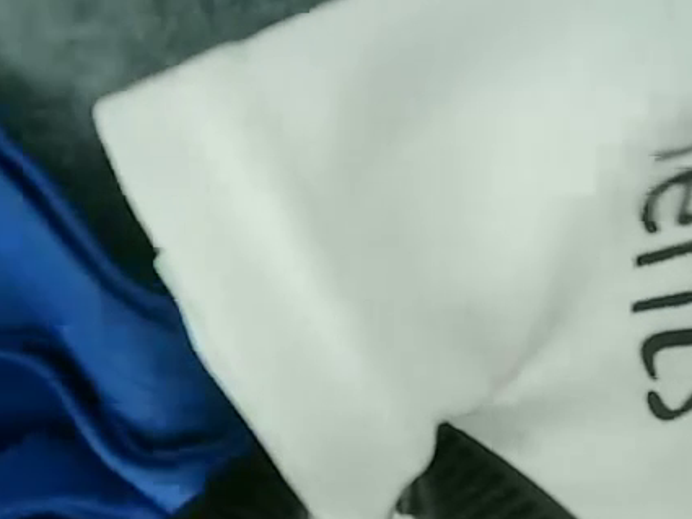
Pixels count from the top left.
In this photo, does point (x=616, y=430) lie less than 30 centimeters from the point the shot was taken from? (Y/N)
Y
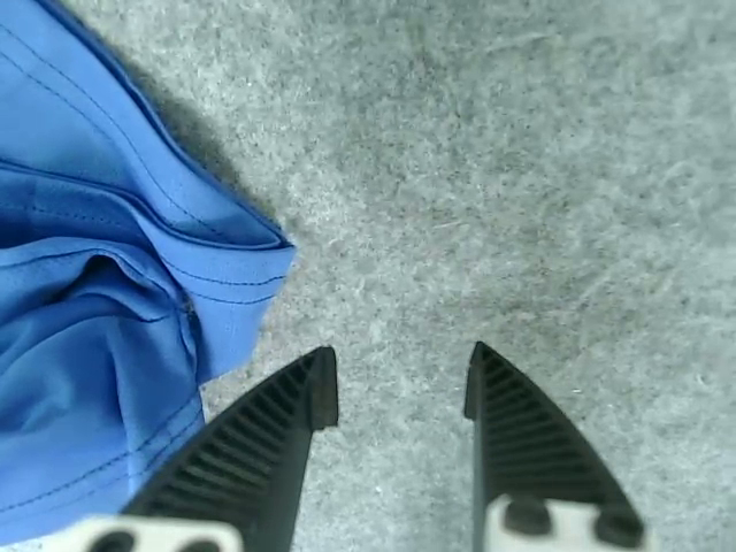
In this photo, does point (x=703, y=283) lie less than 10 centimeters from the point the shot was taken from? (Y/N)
N
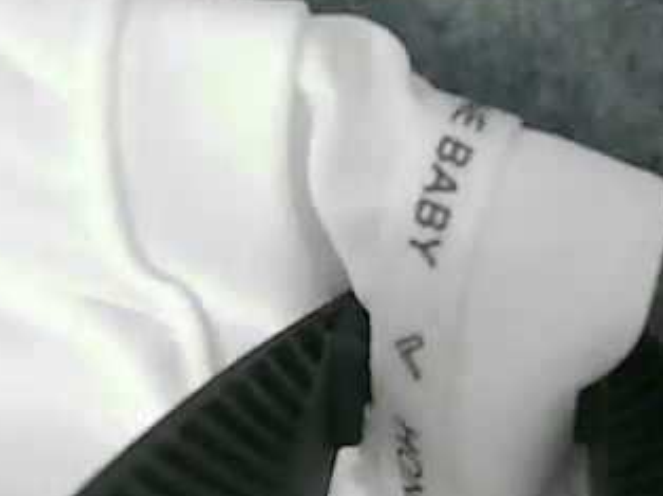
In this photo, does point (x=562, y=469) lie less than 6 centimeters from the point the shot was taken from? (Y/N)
N
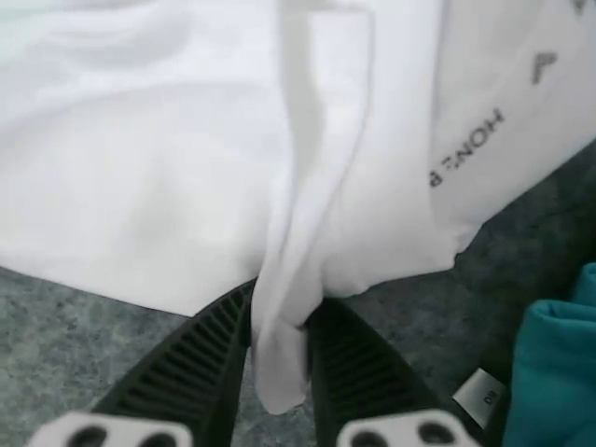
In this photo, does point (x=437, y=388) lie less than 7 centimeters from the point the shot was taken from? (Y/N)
N
